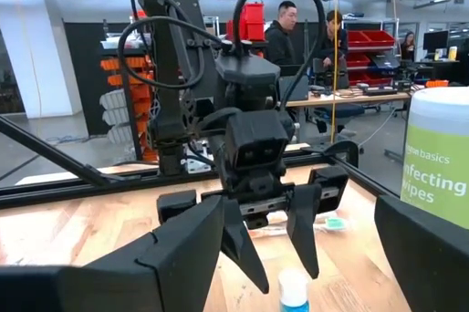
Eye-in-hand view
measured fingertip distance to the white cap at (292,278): 5.5 inches.
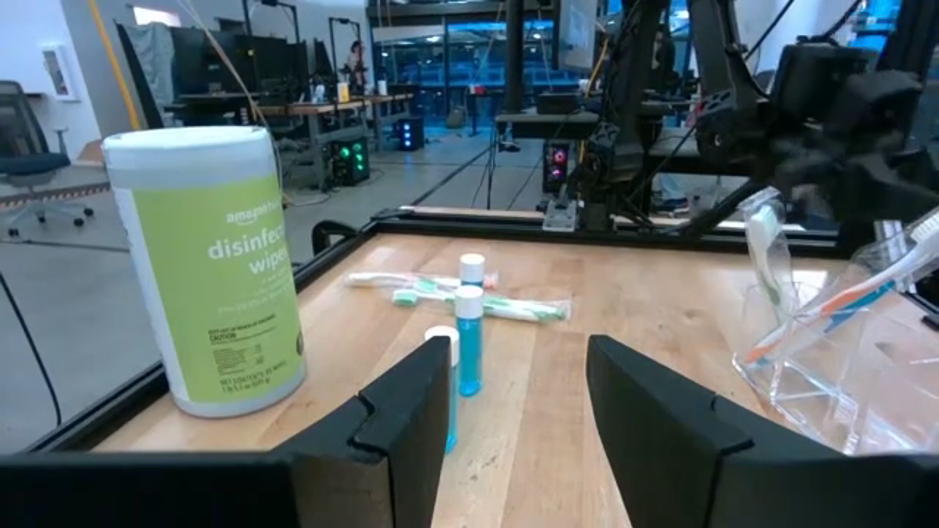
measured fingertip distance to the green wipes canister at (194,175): 11.5 inches.
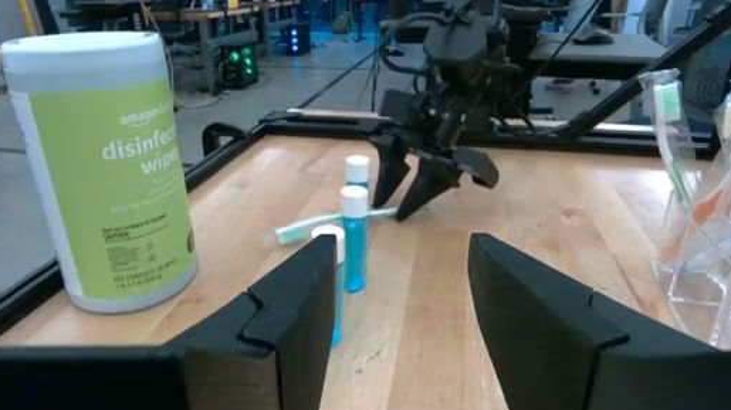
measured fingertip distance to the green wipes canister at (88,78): 11.5 inches.
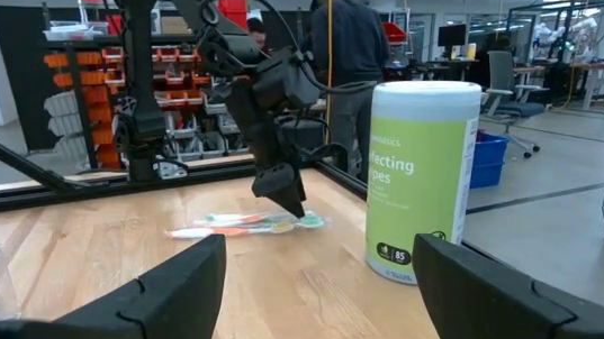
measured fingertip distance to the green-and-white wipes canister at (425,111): 10.7 inches.
